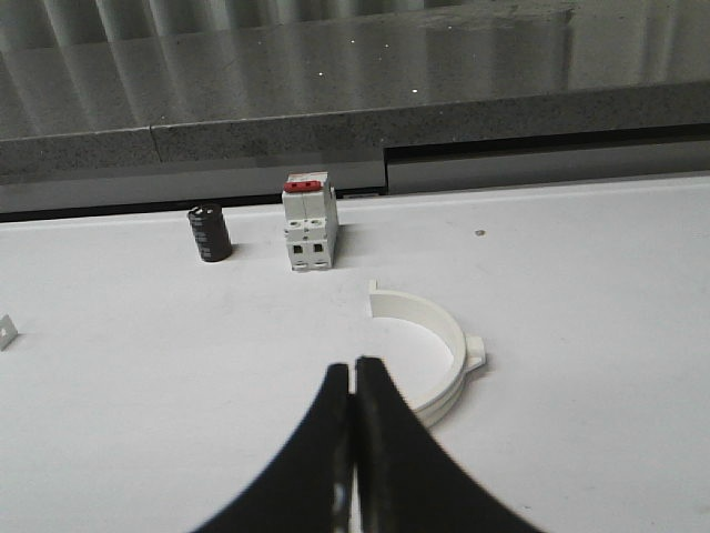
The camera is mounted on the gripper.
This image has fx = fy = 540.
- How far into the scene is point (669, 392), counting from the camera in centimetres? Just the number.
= 32.0
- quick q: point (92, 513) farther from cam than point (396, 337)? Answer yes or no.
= no
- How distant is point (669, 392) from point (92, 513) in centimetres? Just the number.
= 32.7
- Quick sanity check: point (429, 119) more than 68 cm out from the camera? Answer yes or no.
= no
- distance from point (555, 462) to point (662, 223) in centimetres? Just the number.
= 28.3
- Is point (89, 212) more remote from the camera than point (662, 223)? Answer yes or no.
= yes
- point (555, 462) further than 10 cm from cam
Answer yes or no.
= yes
